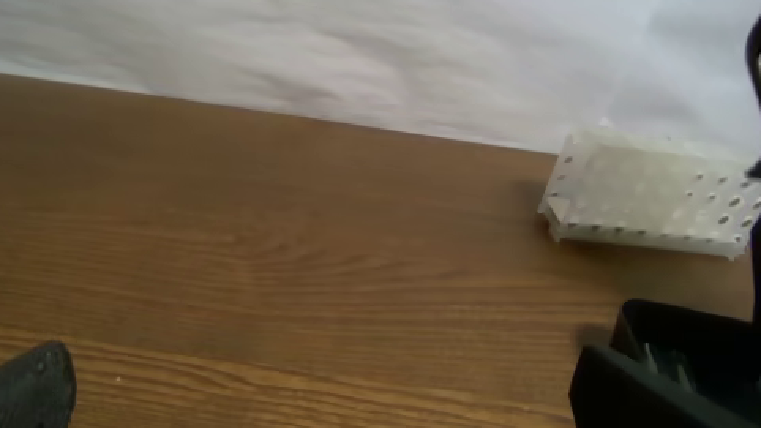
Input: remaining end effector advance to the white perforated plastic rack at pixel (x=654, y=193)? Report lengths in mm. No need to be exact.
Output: The remaining forward travel before the fingers are even with the white perforated plastic rack at pixel (x=654, y=193) is 328 mm.
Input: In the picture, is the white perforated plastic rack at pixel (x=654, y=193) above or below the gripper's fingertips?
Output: The white perforated plastic rack at pixel (x=654, y=193) appears above the gripper's fingertips in the picture.
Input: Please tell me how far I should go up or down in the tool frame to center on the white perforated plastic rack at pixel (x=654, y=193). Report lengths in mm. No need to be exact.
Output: The TCP, moving up or down in the tool frame to center on the white perforated plastic rack at pixel (x=654, y=193), needs to go 125 mm down.
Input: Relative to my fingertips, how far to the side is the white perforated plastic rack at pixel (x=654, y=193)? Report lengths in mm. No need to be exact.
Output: For the fingers to line up with the white perforated plastic rack at pixel (x=654, y=193), the hand should shift 280 mm right.
